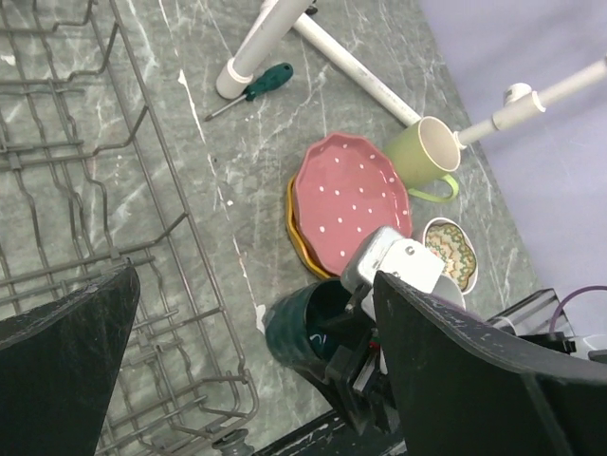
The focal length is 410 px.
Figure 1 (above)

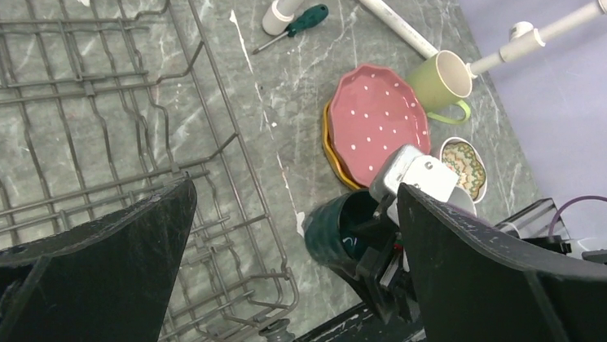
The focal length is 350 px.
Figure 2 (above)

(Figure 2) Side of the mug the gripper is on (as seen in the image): left
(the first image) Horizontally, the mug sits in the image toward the right.
